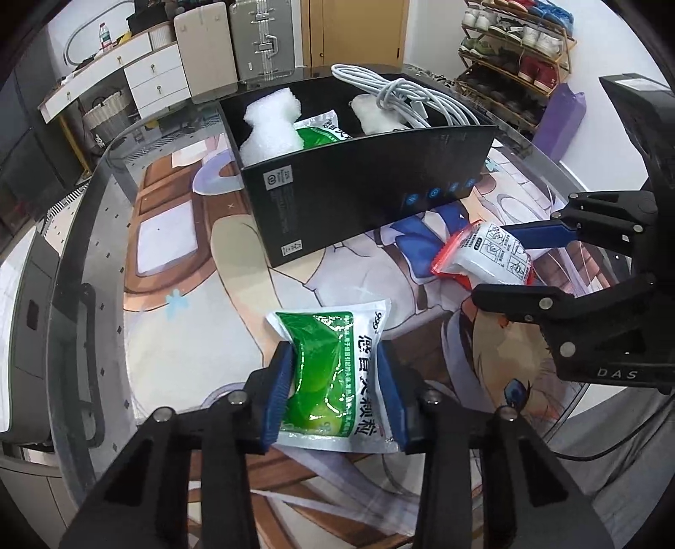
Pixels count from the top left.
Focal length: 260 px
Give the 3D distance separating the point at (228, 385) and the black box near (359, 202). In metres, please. Straight line: 0.125 meters.
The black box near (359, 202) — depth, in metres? The depth is 0.145 meters.
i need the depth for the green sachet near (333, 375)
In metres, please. 0.108 meters or so.
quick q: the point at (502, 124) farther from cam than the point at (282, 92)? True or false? true
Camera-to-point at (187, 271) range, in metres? Depth: 0.157 meters.
